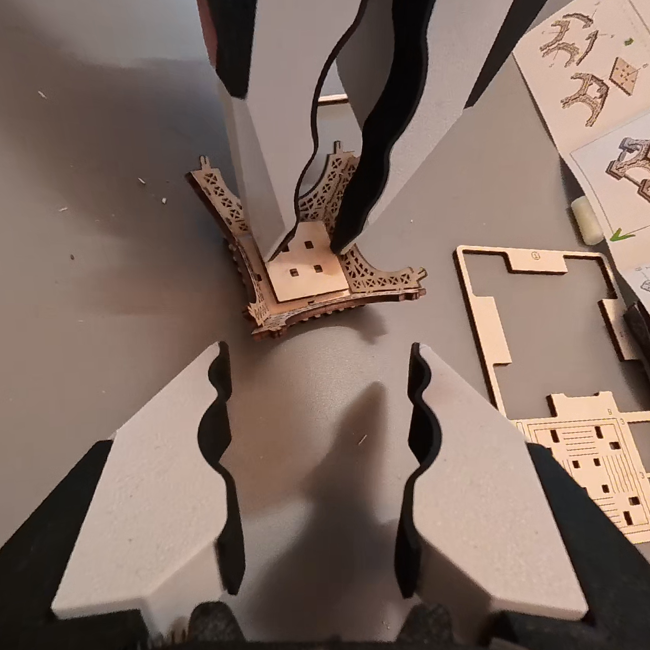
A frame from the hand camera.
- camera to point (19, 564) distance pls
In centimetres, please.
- 6 cm.
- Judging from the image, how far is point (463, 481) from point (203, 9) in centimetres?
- 12 cm.
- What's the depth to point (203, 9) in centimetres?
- 11 cm.
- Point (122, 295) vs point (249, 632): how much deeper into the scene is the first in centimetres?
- 4 cm.
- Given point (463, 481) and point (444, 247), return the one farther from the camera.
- Point (444, 247).
